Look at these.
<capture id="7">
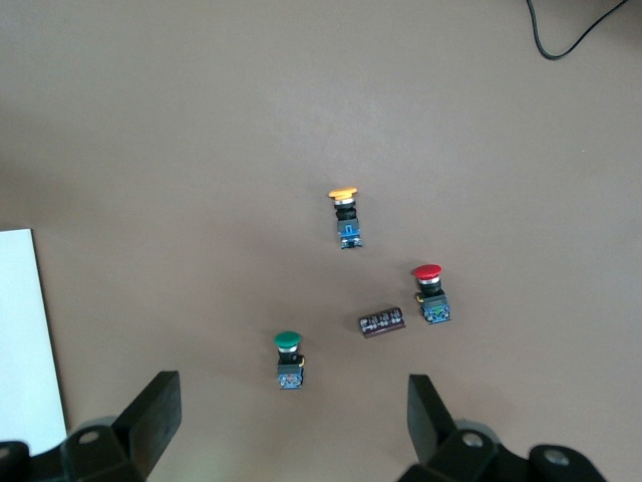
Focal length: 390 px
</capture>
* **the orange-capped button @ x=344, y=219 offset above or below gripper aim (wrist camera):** Up 1.9 inches
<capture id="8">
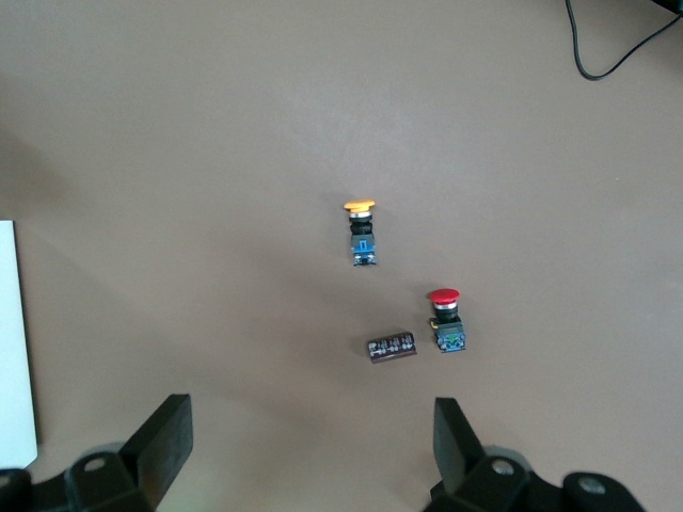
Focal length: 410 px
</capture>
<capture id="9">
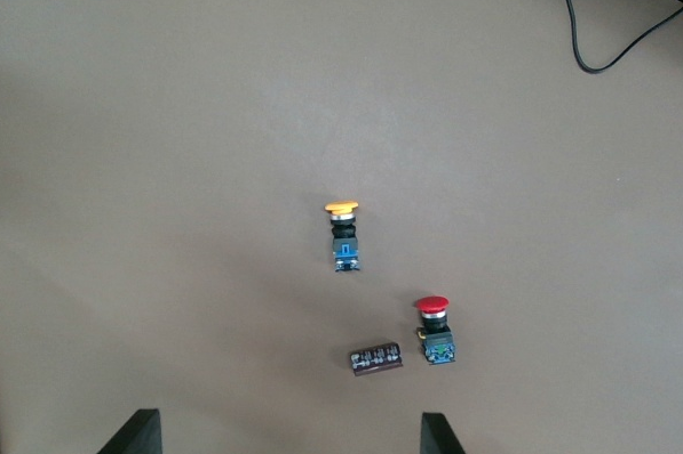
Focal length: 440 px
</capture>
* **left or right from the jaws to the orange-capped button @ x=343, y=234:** Right
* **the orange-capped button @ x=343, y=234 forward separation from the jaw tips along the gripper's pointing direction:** 14.2 inches
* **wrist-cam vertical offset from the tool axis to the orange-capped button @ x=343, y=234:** Up 2.0 inches
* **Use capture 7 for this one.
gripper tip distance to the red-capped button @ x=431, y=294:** 16.2 inches
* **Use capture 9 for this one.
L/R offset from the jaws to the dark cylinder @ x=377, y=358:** Right 3.1 inches
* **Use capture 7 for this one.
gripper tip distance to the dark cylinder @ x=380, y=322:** 15.7 inches
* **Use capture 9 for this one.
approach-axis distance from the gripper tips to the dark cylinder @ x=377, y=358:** 14.4 inches
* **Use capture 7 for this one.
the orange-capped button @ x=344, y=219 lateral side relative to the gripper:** Right
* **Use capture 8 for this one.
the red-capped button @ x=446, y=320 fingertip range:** 15.7 inches
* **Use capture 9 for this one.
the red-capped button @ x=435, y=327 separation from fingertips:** 15.8 inches
